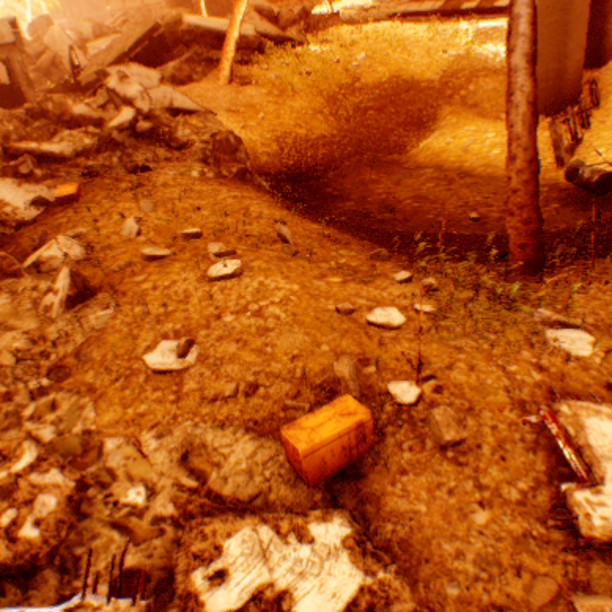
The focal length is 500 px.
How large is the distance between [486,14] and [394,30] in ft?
22.8

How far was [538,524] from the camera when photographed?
407cm

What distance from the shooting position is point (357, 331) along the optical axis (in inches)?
228

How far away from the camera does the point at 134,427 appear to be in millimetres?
5151

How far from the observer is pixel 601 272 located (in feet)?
22.5

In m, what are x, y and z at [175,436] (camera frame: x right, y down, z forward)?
(-1.26, 1.23, 4.97)

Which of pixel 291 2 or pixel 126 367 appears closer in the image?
pixel 126 367

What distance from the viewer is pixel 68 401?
5.51 m

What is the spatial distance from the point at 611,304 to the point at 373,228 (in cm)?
554

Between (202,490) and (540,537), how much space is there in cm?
266

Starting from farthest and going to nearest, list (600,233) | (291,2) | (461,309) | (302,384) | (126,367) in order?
1. (291,2)
2. (600,233)
3. (461,309)
4. (126,367)
5. (302,384)

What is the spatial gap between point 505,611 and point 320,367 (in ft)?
8.32

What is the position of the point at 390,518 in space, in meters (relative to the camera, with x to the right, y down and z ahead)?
(0.67, 1.66, 4.23)

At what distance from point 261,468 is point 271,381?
1.04m

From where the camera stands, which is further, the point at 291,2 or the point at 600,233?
the point at 291,2

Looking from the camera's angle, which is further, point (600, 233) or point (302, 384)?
point (600, 233)

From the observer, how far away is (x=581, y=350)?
5290 millimetres

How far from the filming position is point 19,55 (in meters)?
15.0

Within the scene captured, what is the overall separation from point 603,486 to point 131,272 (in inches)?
237

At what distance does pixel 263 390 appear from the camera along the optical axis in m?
5.26

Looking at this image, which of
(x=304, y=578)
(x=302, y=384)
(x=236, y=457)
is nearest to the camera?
(x=304, y=578)

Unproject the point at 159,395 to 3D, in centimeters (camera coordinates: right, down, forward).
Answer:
(-155, 92, 540)

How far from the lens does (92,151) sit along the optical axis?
36.2 feet
